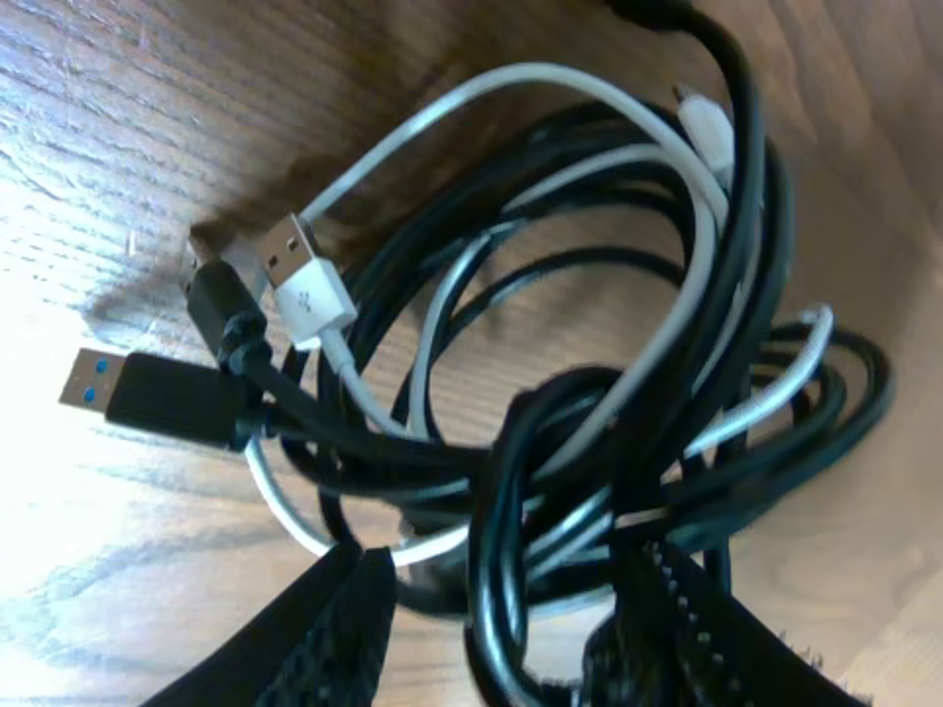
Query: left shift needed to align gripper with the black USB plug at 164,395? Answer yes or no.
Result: yes
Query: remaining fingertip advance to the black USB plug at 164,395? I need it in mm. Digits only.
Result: 32
